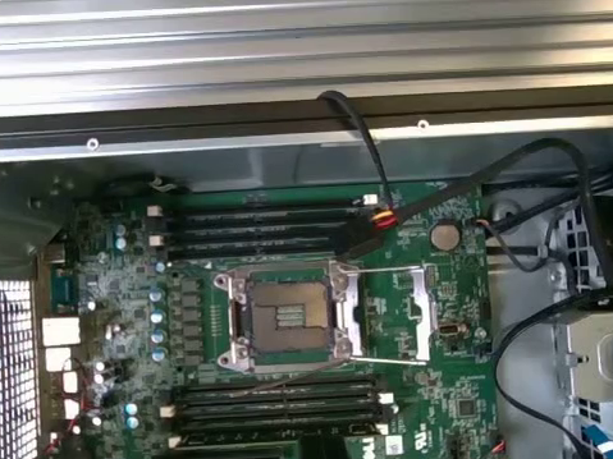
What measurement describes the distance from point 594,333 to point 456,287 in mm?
98

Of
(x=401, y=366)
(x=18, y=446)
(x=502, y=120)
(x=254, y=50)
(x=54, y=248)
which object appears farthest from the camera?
(x=254, y=50)

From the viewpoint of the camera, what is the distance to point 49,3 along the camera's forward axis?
0.387 meters

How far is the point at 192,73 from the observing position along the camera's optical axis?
385 mm

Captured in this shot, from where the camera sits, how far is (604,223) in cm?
31.3

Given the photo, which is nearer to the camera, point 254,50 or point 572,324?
point 572,324

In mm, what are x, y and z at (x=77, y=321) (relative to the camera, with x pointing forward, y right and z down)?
(316, -148, 60)

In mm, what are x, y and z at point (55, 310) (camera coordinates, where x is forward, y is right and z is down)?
(331, -170, 55)

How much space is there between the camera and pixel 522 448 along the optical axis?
14.31 inches

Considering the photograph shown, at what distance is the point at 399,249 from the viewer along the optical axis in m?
0.361

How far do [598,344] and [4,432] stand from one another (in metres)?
0.333

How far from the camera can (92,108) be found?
0.378m

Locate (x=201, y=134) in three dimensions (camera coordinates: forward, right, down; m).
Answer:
(0.210, -0.044, -0.039)

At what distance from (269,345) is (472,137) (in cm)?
19.8

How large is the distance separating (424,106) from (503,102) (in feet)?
0.110

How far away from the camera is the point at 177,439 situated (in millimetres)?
321

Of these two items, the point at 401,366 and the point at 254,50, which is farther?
the point at 254,50

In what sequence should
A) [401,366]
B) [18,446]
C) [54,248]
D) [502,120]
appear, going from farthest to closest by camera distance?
[401,366], [54,248], [18,446], [502,120]

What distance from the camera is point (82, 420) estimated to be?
0.332 m

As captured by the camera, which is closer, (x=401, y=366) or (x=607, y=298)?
(x=607, y=298)

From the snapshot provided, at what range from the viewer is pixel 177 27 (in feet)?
1.276

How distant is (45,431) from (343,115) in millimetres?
271

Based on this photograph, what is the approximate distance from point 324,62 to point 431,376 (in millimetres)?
245
